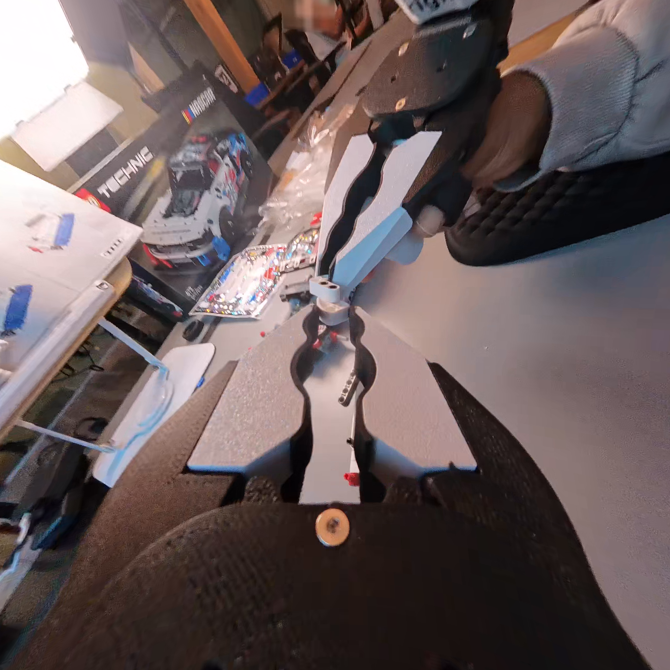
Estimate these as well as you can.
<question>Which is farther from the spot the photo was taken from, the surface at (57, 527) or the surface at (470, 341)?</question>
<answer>the surface at (57, 527)</answer>
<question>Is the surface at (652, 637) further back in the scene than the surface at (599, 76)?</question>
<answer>no</answer>
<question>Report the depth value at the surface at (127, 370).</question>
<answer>262.5 centimeters</answer>
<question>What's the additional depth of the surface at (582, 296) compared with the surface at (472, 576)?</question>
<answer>15.9 centimeters</answer>
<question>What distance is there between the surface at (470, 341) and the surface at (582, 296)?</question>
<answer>8.1 centimeters</answer>
